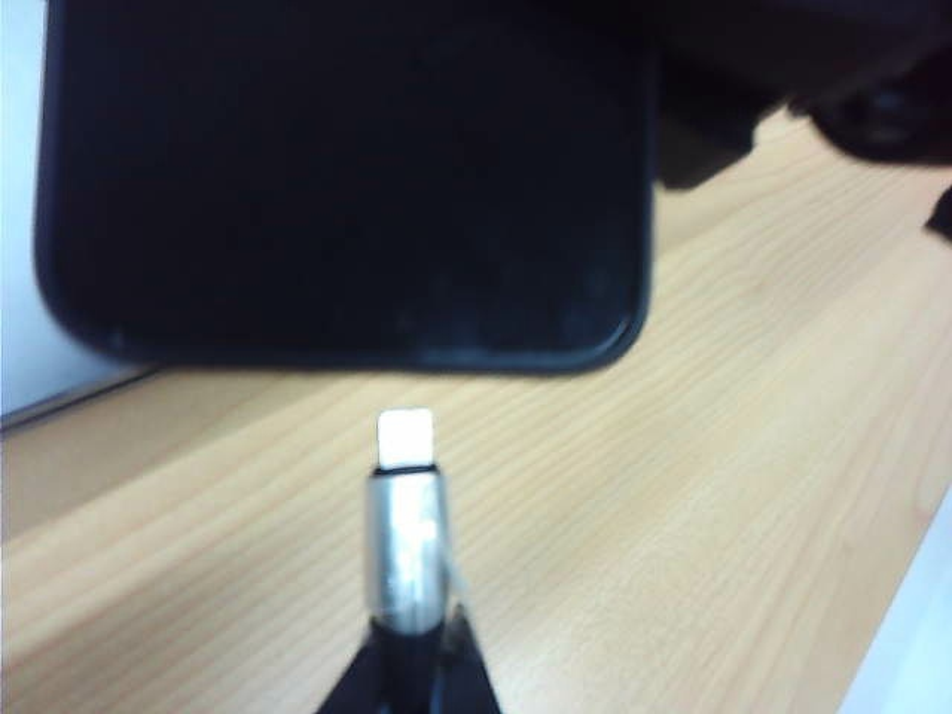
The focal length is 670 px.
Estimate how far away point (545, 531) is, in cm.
20.3
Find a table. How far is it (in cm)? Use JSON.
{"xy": [668, 491], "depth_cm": 23.7}
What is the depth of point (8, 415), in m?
0.127
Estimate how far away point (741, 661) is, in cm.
22.2
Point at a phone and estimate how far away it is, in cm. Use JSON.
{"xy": [344, 179], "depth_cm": 8.6}
